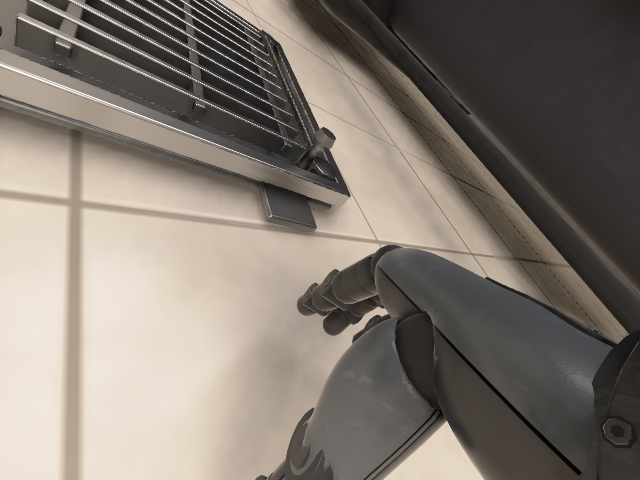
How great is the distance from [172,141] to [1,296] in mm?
146

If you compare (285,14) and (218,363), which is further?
(285,14)

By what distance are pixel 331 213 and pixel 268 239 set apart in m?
0.121

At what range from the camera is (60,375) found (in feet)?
0.473

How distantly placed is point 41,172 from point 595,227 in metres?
0.731

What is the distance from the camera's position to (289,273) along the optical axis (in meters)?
0.277

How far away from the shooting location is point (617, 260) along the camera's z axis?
0.523m

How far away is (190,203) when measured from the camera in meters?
0.255

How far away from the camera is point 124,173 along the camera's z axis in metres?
0.233

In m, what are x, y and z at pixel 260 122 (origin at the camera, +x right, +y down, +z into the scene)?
(-0.066, -0.130, 0.346)

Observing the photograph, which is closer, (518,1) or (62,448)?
(62,448)

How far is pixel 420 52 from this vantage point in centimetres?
82.4

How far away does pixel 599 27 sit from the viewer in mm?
527

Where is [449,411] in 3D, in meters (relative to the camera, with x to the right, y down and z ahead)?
(0.027, 0.036, 0.066)

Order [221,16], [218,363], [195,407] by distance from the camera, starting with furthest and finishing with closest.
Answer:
[221,16]
[218,363]
[195,407]

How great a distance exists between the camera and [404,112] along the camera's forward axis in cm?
117.6

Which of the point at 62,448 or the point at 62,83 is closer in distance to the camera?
the point at 62,448

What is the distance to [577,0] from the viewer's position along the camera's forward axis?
0.552 meters

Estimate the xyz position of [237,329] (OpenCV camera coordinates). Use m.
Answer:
(-0.056, 0.061, 0.213)

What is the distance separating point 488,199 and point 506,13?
655 mm

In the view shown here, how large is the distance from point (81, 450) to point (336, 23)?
181.0 centimetres

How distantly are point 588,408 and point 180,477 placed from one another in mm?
171

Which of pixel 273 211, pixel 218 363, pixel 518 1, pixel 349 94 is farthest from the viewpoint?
pixel 349 94
